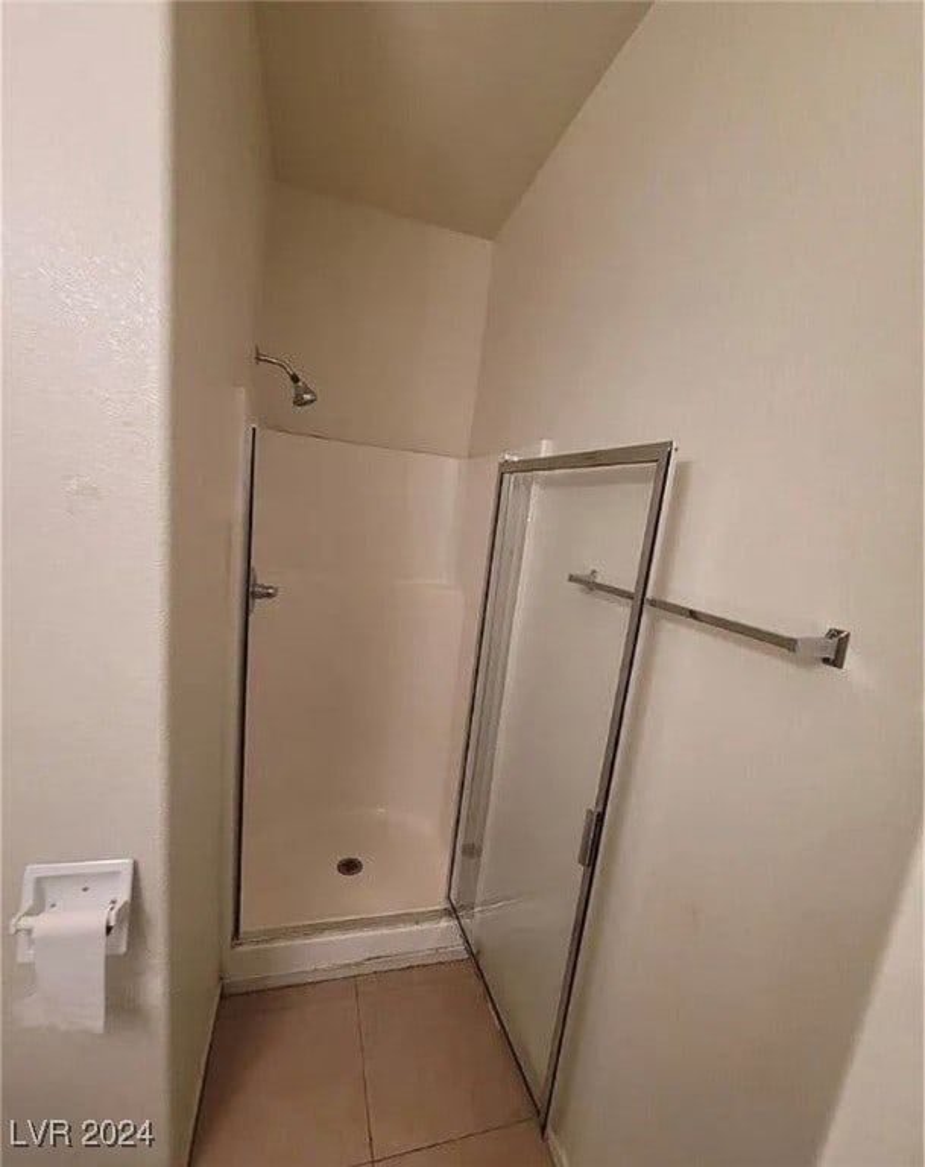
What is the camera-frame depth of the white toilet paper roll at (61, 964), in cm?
74.7
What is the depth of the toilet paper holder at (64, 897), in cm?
77.3
